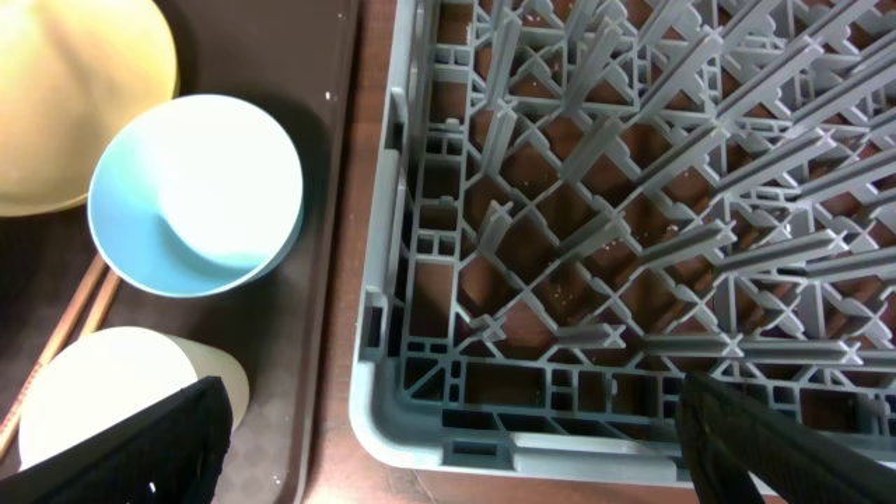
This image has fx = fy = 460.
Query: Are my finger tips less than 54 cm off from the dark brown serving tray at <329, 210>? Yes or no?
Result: Yes.
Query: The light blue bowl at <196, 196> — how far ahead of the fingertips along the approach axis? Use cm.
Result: Still 20.5 cm.
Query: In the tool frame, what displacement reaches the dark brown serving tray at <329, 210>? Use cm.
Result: The gripper should go 7.6 cm left, 2.9 cm down and 21.0 cm forward.
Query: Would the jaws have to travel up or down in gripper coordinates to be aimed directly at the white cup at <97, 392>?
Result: In the end effector's frame, the vertical direction toward the white cup at <97, 392> is down.
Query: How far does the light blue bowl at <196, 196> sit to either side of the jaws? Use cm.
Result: About 16.0 cm left, I think.
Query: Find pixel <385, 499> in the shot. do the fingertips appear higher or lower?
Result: The fingertips are higher in the shot.
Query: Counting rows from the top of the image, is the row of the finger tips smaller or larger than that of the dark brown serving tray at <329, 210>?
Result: The row number is larger for the finger tips.
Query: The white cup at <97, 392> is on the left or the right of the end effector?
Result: My answer: left.
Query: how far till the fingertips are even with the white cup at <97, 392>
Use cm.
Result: I'd say 7.8 cm.
